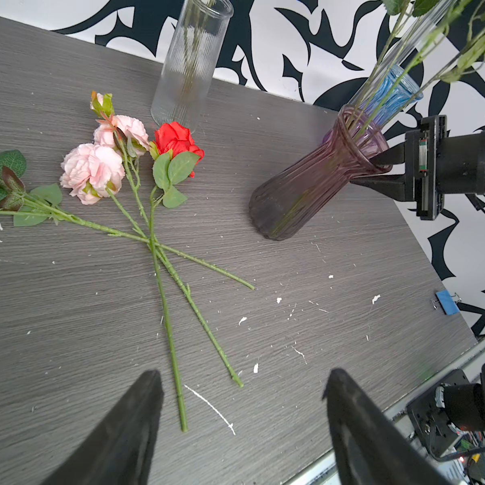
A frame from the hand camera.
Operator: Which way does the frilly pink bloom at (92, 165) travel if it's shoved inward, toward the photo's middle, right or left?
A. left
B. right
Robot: B
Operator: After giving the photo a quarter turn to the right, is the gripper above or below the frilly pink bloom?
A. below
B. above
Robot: A
